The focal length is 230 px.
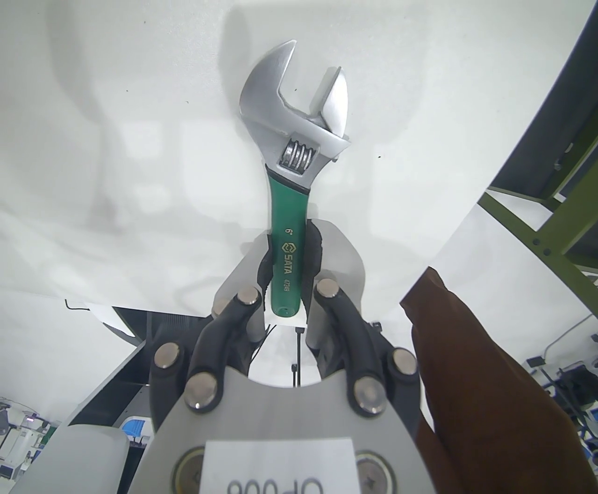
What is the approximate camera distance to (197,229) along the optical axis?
12.4cm

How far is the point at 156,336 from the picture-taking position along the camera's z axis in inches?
25.41

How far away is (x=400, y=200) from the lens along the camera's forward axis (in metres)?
0.108

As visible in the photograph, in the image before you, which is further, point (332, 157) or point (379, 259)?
point (379, 259)

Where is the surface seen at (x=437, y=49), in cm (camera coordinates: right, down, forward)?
(5.0, -6.5, 6.9)

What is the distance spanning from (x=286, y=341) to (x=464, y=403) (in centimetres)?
110.0

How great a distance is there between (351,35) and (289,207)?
0.222 ft

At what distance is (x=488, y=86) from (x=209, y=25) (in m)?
0.101

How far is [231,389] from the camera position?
61 millimetres

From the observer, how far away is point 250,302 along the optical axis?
0.268ft

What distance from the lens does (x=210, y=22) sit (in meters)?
0.068

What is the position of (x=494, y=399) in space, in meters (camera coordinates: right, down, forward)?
(0.316, 0.247, 0.311)

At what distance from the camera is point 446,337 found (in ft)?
1.411

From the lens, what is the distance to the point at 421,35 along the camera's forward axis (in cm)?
6.7

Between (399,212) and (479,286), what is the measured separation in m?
1.357

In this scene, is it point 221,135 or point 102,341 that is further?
point 102,341

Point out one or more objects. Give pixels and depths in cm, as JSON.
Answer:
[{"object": "wrench", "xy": [285, 201], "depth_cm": 10.4}]

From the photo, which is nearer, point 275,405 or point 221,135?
point 275,405
